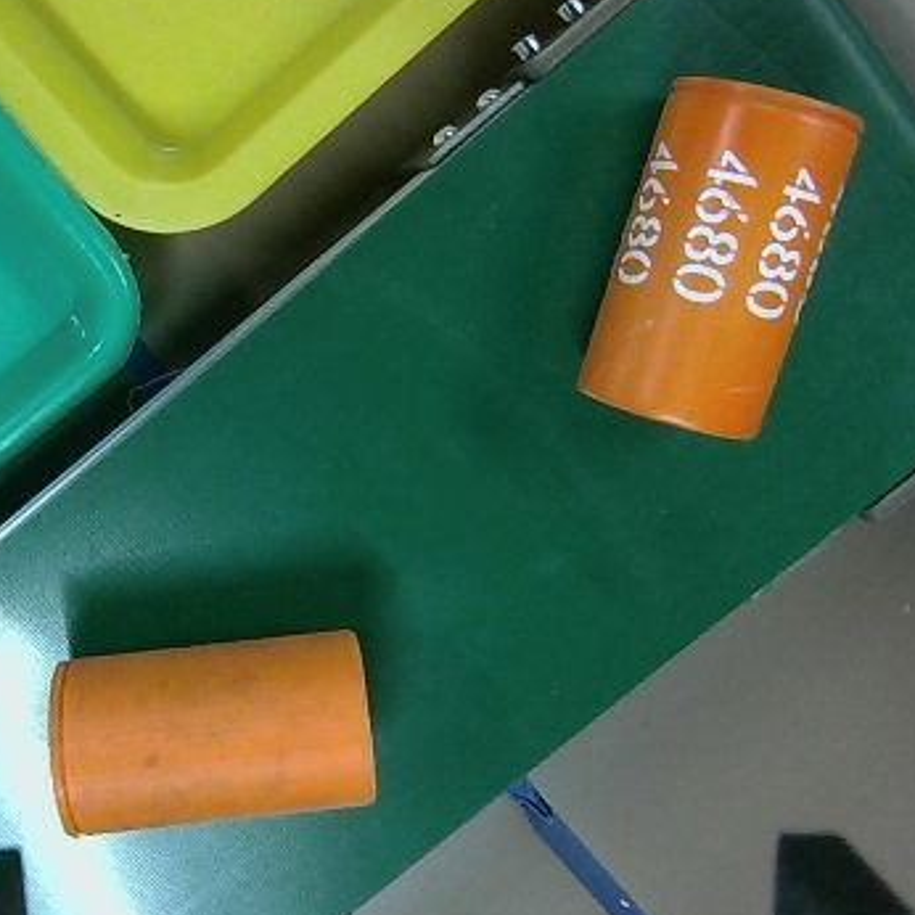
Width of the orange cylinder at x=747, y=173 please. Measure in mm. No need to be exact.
Around 46 millimeters
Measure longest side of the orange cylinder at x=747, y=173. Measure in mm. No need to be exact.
Around 83 millimeters
